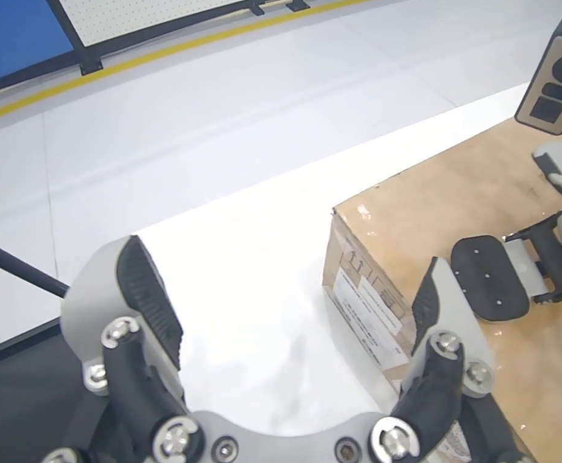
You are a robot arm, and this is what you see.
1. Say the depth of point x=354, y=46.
1.823 m.
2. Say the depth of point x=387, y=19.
1.977 m.
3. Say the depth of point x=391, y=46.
1.808 m.
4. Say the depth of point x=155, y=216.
1.252 m.
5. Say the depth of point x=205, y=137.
1.487 m.
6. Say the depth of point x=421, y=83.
1.609 m.
